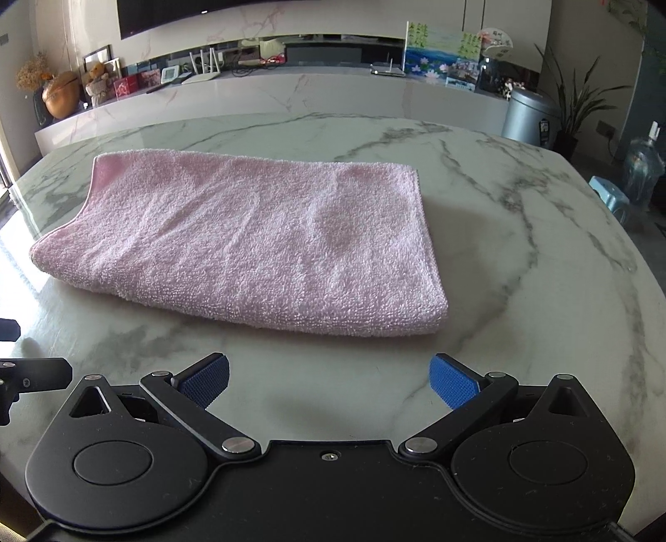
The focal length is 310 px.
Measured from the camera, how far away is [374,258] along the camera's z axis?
16.4 centimetres

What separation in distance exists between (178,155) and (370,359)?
214 mm

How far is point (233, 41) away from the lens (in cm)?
111.5

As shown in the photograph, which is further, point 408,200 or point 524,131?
point 524,131

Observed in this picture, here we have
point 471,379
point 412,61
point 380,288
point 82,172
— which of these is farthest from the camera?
point 412,61

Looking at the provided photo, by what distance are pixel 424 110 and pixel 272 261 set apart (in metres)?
1.300

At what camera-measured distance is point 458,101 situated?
109.4 cm

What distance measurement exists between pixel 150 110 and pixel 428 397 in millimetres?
1683

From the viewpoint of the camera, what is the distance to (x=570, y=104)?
0.999 meters

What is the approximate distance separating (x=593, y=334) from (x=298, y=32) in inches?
61.19

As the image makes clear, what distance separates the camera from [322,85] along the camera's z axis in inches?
43.86

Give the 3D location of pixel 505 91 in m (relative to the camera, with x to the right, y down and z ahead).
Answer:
(0.782, -0.878, 1.070)

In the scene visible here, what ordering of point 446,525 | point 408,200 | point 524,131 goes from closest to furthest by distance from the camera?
point 446,525 < point 408,200 < point 524,131

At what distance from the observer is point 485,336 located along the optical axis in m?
0.157

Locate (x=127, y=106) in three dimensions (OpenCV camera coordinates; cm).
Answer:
(-106.4, -90.5, 113.6)

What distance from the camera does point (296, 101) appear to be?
1172mm

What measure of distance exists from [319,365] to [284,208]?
0.101 metres

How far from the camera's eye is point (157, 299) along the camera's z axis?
0.489ft

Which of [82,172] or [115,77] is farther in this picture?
[115,77]

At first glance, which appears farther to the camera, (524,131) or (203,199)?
(524,131)

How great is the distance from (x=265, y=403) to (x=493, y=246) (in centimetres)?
18.9

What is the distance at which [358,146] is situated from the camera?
1.080 feet

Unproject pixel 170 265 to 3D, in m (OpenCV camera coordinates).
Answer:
(-0.092, -0.010, 0.156)
